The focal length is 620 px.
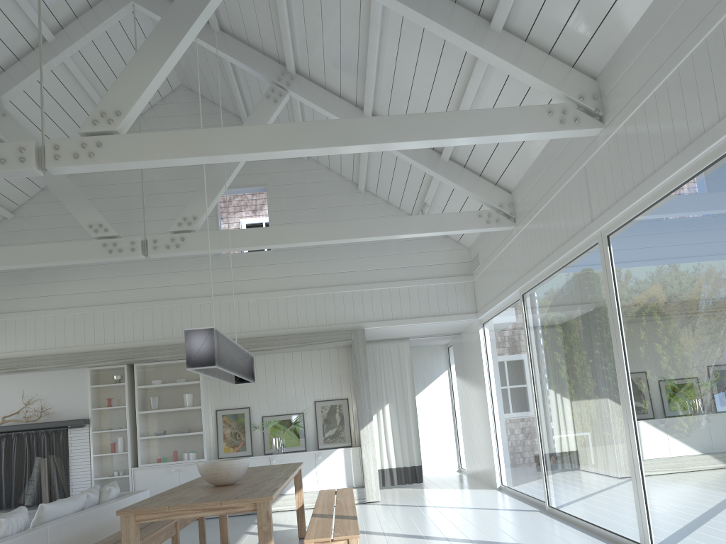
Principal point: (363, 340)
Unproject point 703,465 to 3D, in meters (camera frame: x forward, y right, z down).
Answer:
(3.69, 2.01, 0.74)

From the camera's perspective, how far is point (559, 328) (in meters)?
5.87

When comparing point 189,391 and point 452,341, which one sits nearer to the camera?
point 189,391

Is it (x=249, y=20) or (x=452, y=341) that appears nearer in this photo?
(x=249, y=20)

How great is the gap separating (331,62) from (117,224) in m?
4.30

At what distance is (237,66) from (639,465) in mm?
6411

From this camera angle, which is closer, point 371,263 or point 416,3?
point 416,3

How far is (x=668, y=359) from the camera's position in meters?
3.98

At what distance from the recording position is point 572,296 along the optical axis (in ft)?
18.0

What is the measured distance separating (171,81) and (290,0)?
399 cm

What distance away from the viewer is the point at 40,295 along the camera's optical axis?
8842 millimetres

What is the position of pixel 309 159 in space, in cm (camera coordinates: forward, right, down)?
(923, -79, -267)

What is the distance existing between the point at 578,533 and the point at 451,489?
3.84 meters

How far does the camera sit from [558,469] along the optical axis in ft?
20.4

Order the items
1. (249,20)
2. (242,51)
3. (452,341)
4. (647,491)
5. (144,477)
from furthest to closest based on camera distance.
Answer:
(452,341) → (144,477) → (242,51) → (249,20) → (647,491)

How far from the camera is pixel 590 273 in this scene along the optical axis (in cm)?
505

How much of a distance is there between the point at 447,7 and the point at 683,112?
77.5 inches

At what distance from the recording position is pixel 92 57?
764 cm

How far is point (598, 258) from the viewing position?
4.90 metres

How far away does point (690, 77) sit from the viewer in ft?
11.3

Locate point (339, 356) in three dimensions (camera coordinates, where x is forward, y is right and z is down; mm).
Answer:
(9224, -351, 238)

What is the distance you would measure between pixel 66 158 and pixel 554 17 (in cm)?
350

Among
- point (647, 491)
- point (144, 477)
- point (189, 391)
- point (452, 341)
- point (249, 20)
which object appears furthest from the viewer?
point (452, 341)
